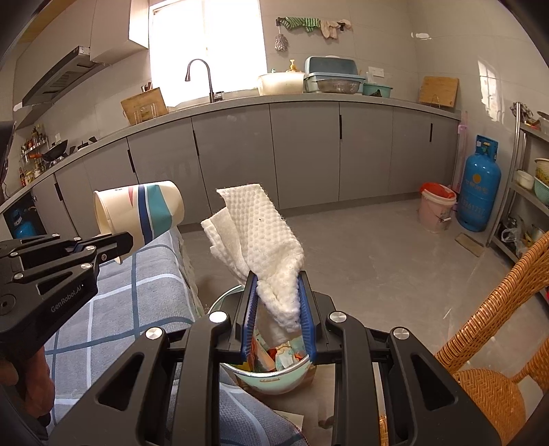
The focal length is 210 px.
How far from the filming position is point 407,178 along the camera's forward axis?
4.421 feet

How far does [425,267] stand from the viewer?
0.882 meters

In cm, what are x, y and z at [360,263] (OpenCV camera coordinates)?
(42.4, 18.9, 98.3)

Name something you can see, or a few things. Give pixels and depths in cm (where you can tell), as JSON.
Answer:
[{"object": "white textured paper towel", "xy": [257, 237], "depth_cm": 12.6}, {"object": "wicker chair", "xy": [490, 394]}, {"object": "mint-green trash bin", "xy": [271, 381], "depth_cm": 28.6}, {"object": "blue gas cylinder", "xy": [479, 185]}, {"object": "pink bucket", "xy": [437, 208], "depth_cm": 99.8}]

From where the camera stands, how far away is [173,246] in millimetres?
459

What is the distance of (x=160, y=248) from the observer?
0.399 meters

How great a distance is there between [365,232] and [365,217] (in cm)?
16.6

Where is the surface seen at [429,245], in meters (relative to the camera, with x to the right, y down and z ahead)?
(0.919, 0.118, 1.011)

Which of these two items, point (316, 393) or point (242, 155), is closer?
point (316, 393)

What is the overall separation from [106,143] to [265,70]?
4.114ft

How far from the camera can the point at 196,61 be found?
1054mm

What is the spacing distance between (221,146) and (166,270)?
90.7cm

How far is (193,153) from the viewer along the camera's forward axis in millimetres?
1074

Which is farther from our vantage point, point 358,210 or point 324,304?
point 358,210

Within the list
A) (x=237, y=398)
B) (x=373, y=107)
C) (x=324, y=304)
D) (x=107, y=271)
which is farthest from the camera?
(x=373, y=107)

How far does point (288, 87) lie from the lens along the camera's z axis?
973 mm

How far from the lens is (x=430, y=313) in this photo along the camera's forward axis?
26.17 inches

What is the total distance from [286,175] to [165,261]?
98.0 centimetres
